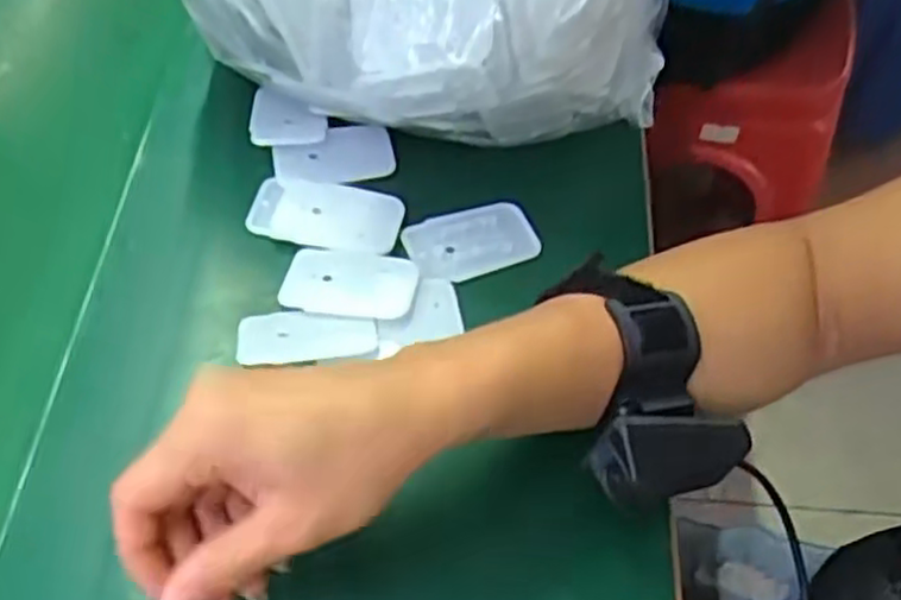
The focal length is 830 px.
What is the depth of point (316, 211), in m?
0.456
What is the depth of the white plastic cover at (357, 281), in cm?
43.8
